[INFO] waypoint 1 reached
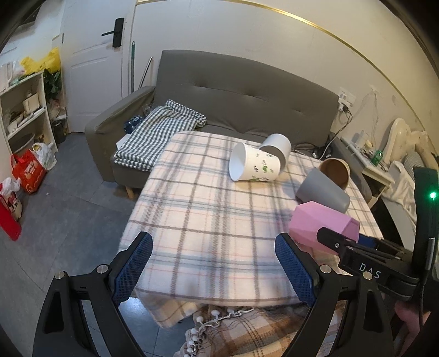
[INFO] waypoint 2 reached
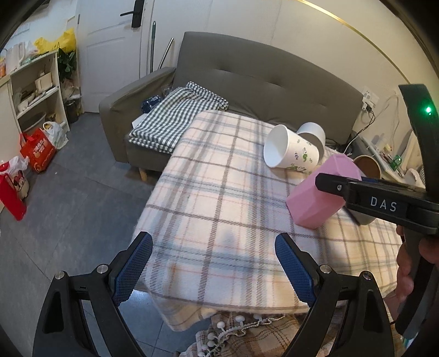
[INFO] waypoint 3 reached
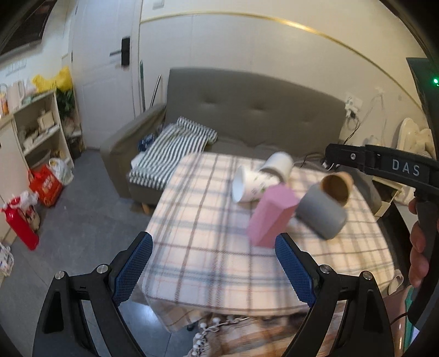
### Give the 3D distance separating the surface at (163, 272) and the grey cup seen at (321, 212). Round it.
11 inches.

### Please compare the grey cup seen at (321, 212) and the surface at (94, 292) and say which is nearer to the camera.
The surface at (94, 292).

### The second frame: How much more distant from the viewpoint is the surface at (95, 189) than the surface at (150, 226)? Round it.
23 inches.

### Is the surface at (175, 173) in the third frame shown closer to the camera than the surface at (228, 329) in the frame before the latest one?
No.

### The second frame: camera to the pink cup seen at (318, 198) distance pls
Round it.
7 inches.

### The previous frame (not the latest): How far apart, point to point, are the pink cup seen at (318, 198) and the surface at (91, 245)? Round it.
31 inches.

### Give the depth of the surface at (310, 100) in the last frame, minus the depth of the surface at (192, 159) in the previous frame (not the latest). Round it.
21 inches.

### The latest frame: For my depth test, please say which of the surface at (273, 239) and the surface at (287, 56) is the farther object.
The surface at (287, 56).

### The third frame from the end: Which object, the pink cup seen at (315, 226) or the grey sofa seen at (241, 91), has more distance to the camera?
The grey sofa.

